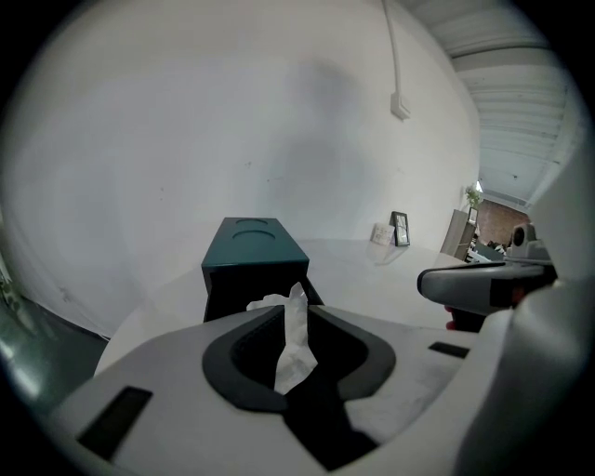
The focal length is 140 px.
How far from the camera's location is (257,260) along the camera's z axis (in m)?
0.185

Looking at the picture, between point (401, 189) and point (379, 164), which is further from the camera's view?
point (401, 189)

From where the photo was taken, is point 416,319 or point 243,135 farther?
point 243,135

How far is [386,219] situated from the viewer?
548 mm

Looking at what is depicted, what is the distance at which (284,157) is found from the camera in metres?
0.347

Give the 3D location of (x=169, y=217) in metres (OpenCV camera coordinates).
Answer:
(-0.346, -0.059, 0.303)

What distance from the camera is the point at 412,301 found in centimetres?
23.7

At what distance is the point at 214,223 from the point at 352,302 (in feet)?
1.252

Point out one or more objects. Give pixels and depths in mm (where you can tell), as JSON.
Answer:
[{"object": "dark teal box", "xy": [253, 253], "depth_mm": 202}, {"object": "tissue", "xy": [292, 339]}]

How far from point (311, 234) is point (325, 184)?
0.166 meters

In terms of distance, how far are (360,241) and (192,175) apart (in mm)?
588

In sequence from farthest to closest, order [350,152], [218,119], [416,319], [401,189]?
[401,189] > [350,152] > [218,119] > [416,319]

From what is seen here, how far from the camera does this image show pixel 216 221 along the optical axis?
1.154ft

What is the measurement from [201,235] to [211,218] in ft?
0.199

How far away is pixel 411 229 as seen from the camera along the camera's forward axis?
0.637 m

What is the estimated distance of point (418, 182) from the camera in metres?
0.539

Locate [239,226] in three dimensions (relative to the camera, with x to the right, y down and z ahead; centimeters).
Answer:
(-12.9, -2.7, 30.1)

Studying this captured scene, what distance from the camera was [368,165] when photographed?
1.405ft
